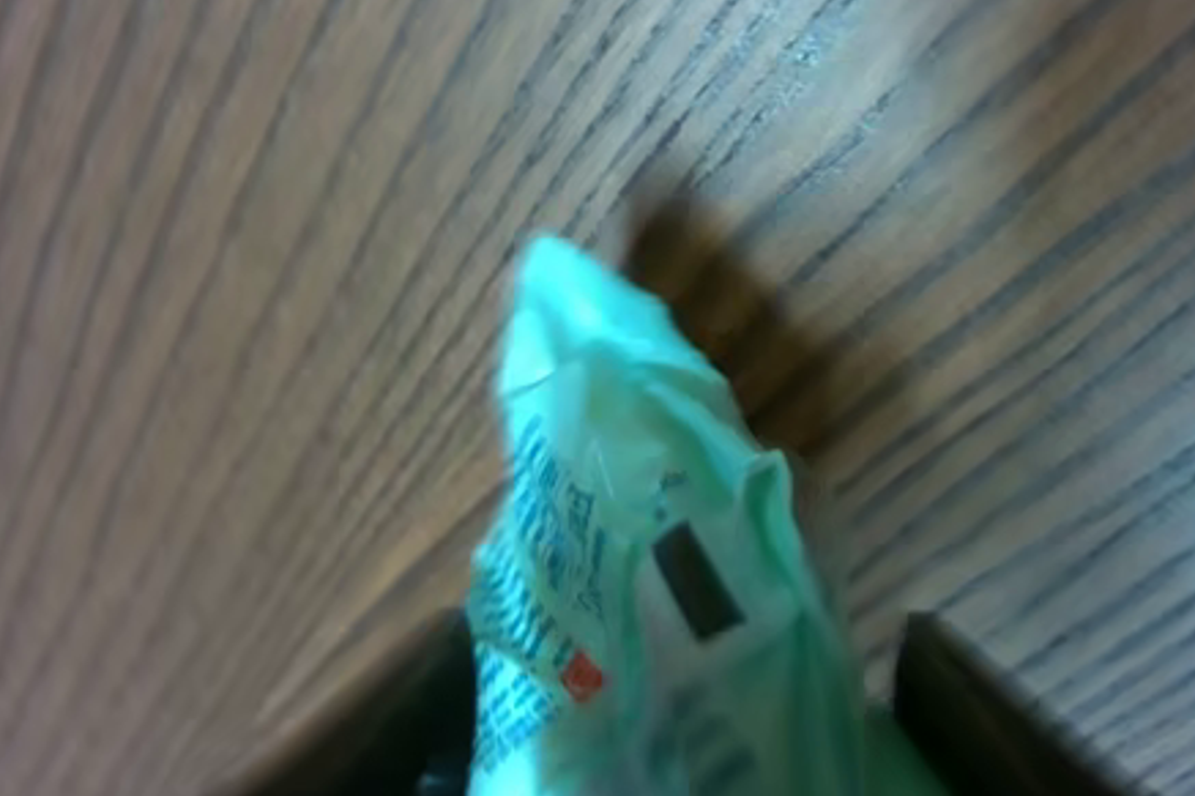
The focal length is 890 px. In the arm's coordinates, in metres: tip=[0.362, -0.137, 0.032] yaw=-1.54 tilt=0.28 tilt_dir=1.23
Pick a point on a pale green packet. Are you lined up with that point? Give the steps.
Pale green packet: at (668, 679)
Where the gripper would land: (679, 658)
Gap right in the image ≈ 0.002 m
Gap up in the image ≈ 0.008 m, after correcting for the viewing angle (in raw pixels, the point is below the landing spot)
Image right, in the arm's axes = (cos(yaw), sin(yaw)) = (cos(-1.54), sin(-1.54)) = (0.031, -1.000)
Image up, in the arm's axes = (-sin(yaw), cos(yaw)) = (1.000, 0.031)
Move = gap right × image right + gap up × image up = 0.002 × (0.031, -1.000) + 0.008 × (1.000, 0.031) = (0.008, -0.002) m
Target = tip + move = (0.362, -0.137) + (0.008, -0.002) = (0.370, -0.139) m
Distance to move = √(0.008² + (-0.002)²) = 0.008 m
Lined up (within 0.02 m)? 0.008 < 0.02, so yes
